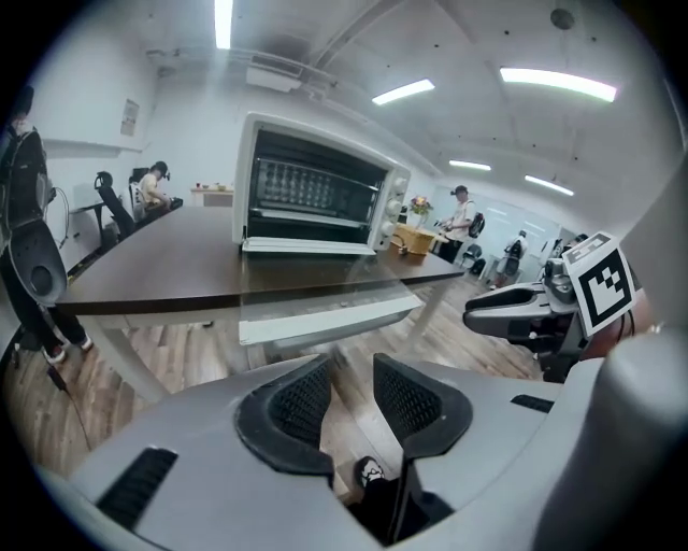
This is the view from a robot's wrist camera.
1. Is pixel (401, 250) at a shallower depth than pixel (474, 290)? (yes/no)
yes
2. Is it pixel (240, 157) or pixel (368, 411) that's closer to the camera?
pixel (240, 157)
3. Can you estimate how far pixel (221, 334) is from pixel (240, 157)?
about 106.6 cm
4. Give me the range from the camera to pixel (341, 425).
about 60.4 cm
